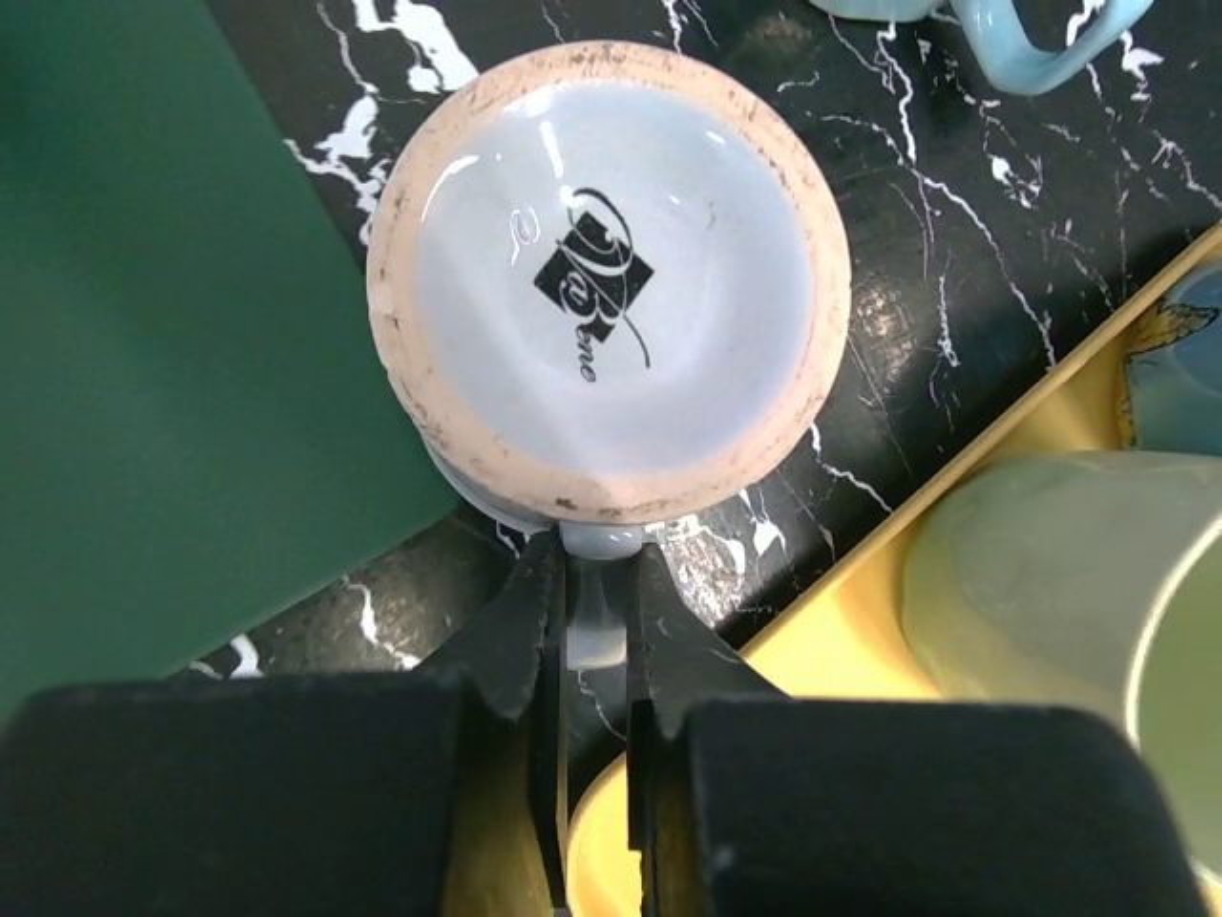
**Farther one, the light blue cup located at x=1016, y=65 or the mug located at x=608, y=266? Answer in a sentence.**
Ranking the light blue cup located at x=1016, y=65 and the mug located at x=608, y=266 by depth, the farther comes out as the light blue cup.

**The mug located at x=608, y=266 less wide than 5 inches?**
Yes

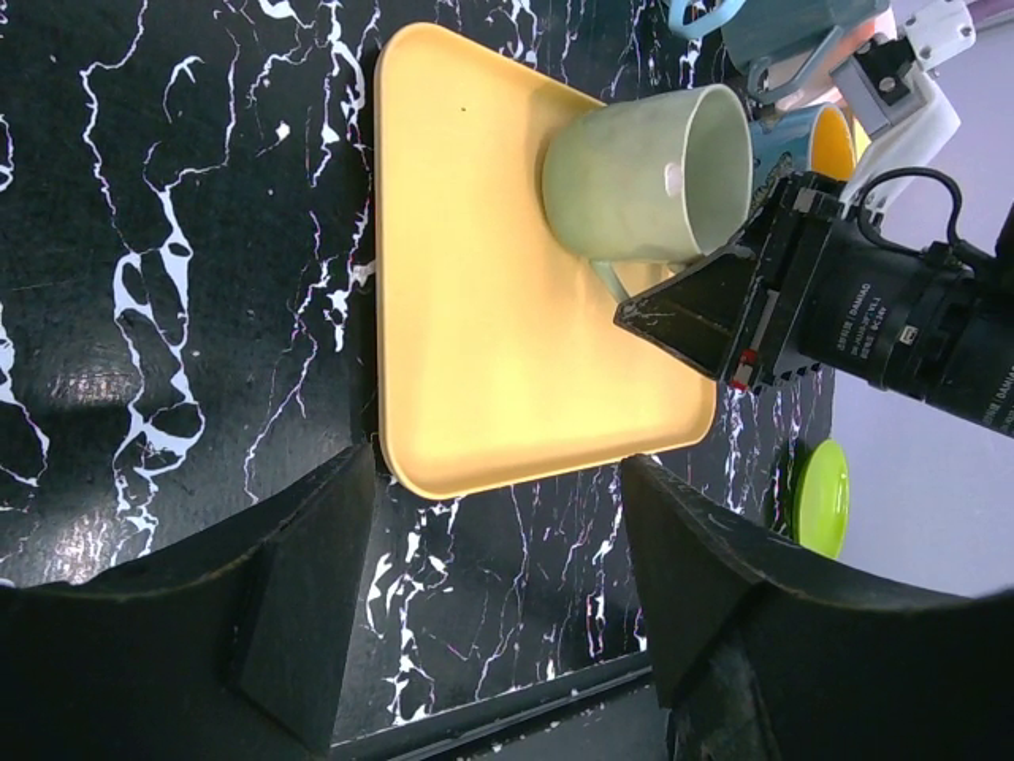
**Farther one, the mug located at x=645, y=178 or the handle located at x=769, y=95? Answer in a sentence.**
Ranking the mug located at x=645, y=178 and the handle located at x=769, y=95 by depth, the farther comes out as the handle.

